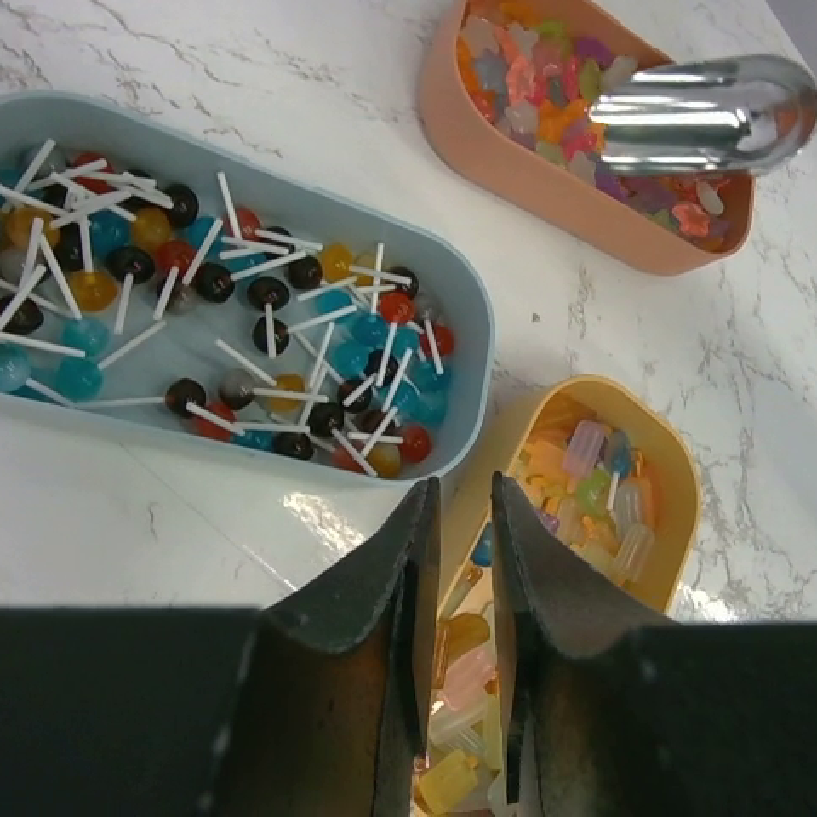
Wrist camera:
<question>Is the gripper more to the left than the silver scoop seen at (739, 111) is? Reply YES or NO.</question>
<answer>YES</answer>
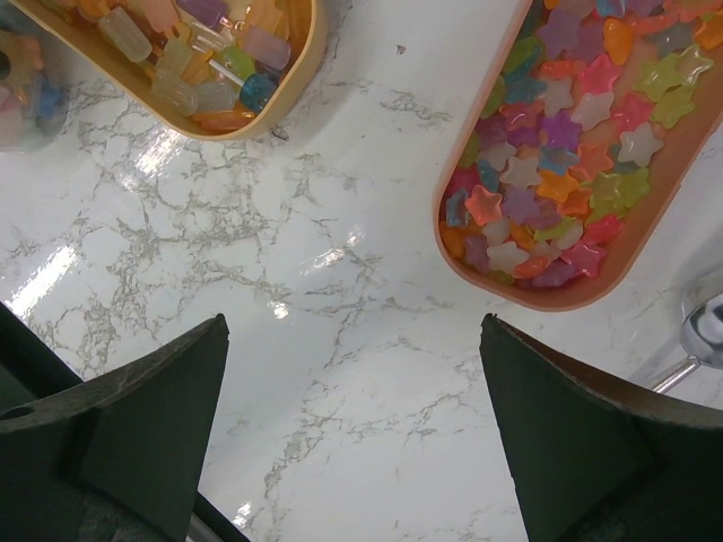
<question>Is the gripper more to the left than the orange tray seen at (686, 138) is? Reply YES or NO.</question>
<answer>YES</answer>
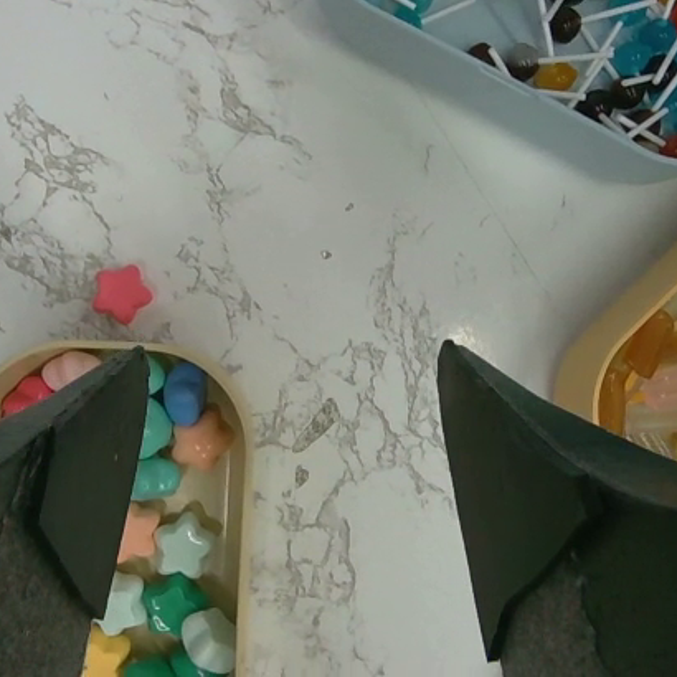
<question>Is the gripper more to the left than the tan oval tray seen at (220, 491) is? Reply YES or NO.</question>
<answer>NO</answer>
